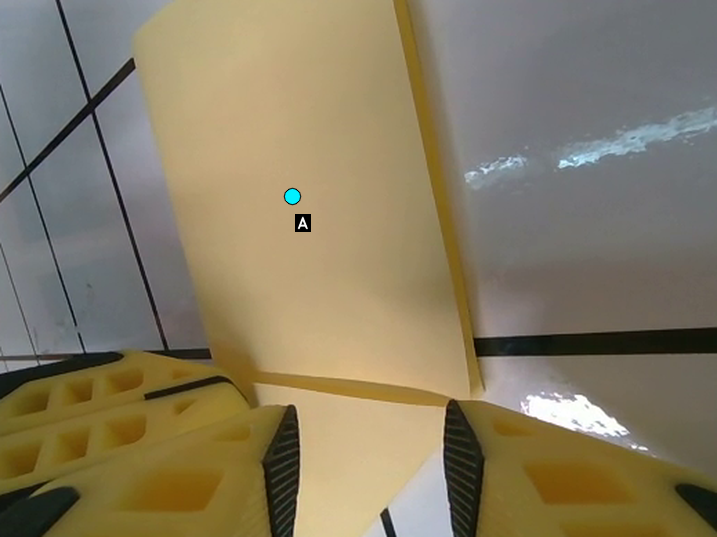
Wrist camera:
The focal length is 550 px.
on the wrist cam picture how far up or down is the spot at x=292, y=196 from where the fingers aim 19 mm up in the tool frame.
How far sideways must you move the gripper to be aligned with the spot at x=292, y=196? Estimate: 19 mm to the left.
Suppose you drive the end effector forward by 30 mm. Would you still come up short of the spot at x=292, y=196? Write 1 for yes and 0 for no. 1
